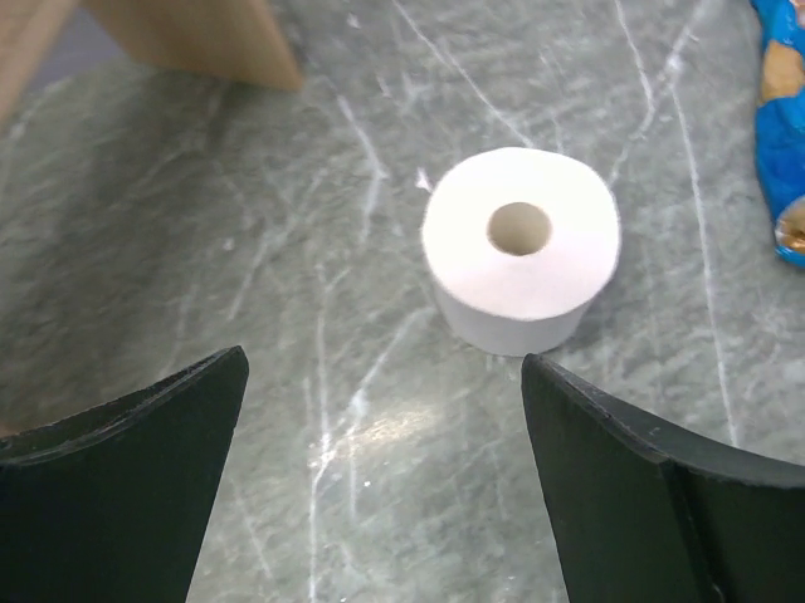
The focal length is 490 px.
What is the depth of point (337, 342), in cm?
38.8
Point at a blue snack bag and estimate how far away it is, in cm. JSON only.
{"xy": [781, 106], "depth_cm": 36.2}
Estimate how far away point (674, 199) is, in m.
0.38
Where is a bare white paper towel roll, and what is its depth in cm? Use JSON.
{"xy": [521, 226], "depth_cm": 29.7}
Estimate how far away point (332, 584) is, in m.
0.34
